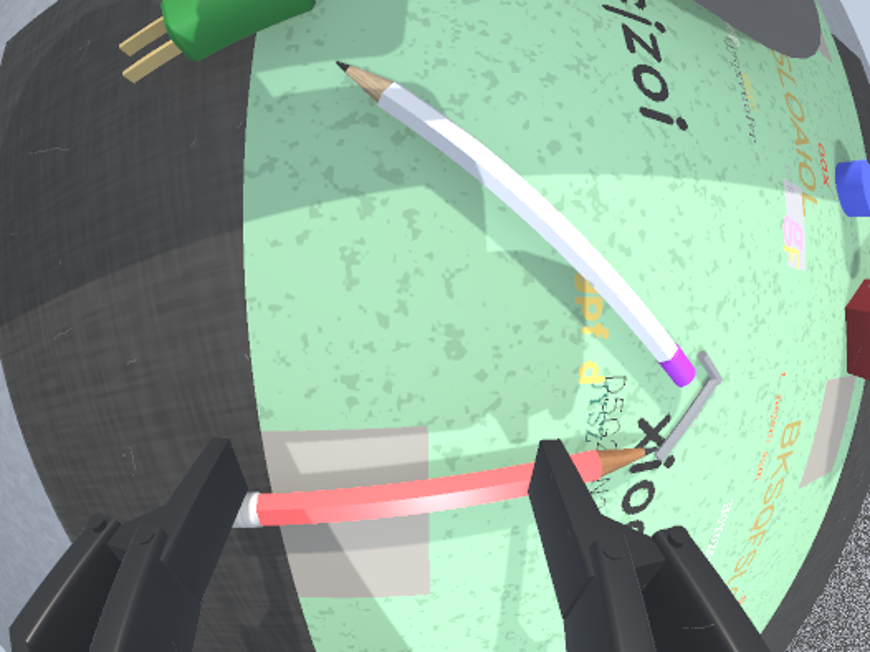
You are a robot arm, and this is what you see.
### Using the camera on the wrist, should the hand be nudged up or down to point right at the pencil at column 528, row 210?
Up, in its own frame.

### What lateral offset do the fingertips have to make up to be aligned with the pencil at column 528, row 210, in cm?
3.7 cm to the right to line up with the pencil at column 528, row 210.

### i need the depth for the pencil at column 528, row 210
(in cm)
Around 8.8 cm.

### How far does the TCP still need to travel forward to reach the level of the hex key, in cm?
2.1 cm from the fingertips.

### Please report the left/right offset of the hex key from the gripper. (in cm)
That's 10.7 cm to the right.

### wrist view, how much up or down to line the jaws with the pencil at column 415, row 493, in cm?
1.1 cm down in the wrist view.

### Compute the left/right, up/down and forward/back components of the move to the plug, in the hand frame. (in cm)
4.1 cm to the left, 11.8 cm up and 2.6 cm forward to get there.

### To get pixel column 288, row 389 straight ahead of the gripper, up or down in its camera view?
Needs to go up.

